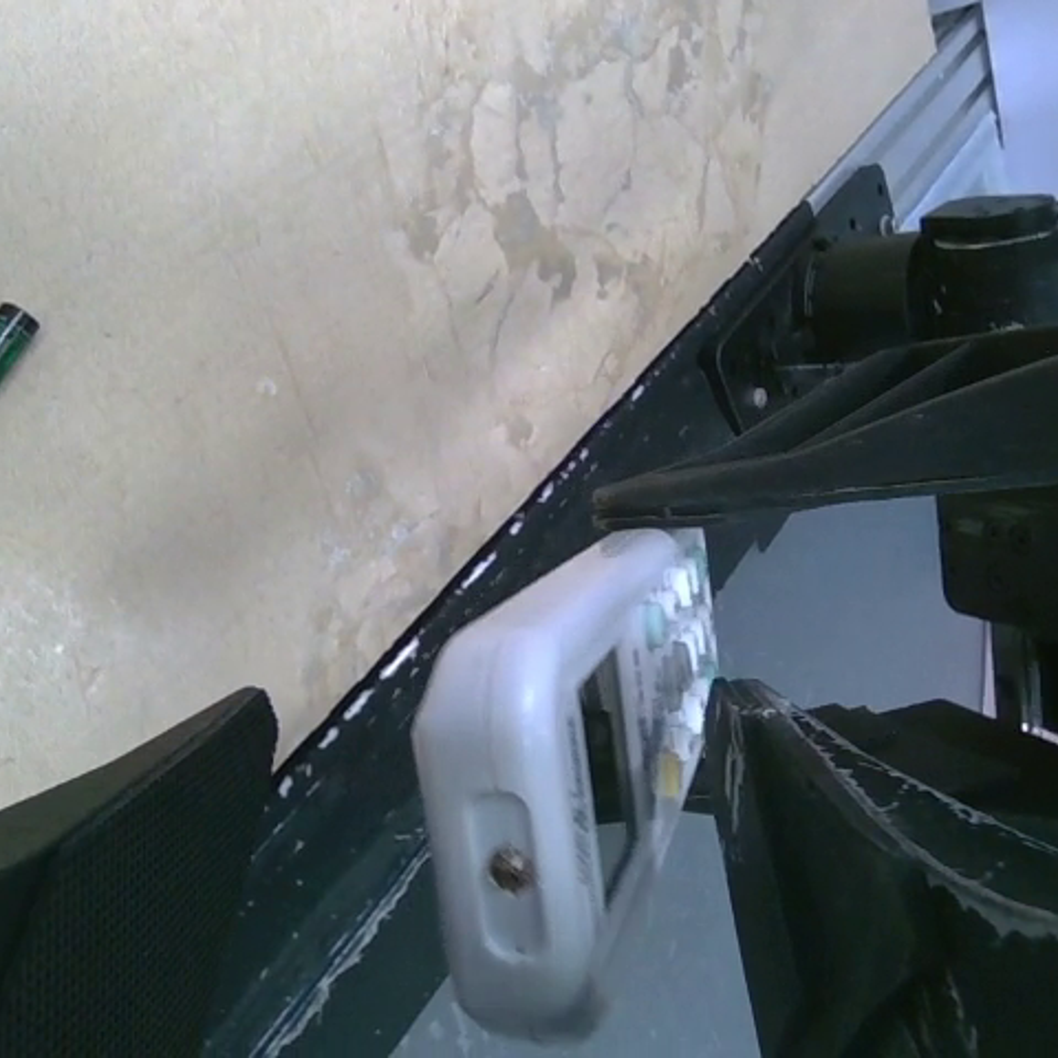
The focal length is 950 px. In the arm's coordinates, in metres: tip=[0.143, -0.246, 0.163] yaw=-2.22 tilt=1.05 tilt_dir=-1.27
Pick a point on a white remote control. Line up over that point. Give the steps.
White remote control: pixel (594, 644)
Spot straight below the gripper: (501, 692)
Gap right in the image: about -0.012 m (as if seen from straight overhead; perspective puts the point's pixel right of the landing spot)
Gap up in the image: about 0.013 m
Image right, in the arm's axes = (cos(yaw), sin(yaw)) = (cos(-2.22), sin(-2.22)) = (-0.605, -0.797)
Image up, in the arm's axes = (-sin(yaw), cos(yaw)) = (0.797, -0.605)
Move = gap right * image right + gap up * image up = -0.012 * (-0.605, -0.797) + 0.013 * (0.797, -0.605) = (0.018, 0.002) m
Target = tip + move = (0.143, -0.246) + (0.018, 0.002) = (0.161, -0.244) m
Length of the move = sqrt(0.018^2 + 0.002^2) = 0.018 m
Already lined up (within 0.02 m)? 0.018 < 0.02, so yes
